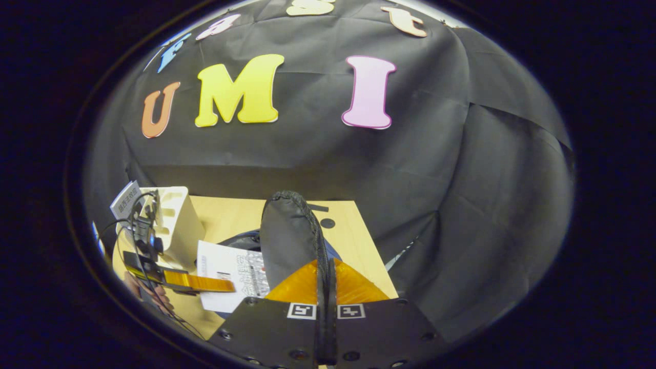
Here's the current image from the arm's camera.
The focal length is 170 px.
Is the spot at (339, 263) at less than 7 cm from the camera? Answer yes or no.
no
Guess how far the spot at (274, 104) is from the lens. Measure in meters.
about 0.461 m
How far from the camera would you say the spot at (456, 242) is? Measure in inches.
about 22.8 in
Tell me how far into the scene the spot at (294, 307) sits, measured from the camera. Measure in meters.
about 0.067 m
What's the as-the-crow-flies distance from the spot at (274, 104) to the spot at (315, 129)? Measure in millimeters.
about 176 mm
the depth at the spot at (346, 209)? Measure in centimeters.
about 71.7 cm
